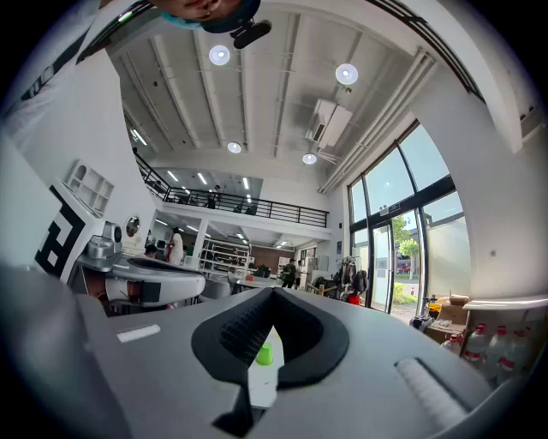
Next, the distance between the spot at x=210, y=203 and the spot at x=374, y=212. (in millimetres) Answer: 6471 millimetres or so.
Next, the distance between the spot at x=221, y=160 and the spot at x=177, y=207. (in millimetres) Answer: 3069 millimetres or so.
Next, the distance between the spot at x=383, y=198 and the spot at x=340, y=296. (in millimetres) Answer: 3286 millimetres or so.
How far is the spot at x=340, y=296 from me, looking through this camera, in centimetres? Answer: Depth: 361.6 centimetres.
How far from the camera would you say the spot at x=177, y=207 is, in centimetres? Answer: The depth is 500.9 centimetres.
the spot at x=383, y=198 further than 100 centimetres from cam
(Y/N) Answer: Y
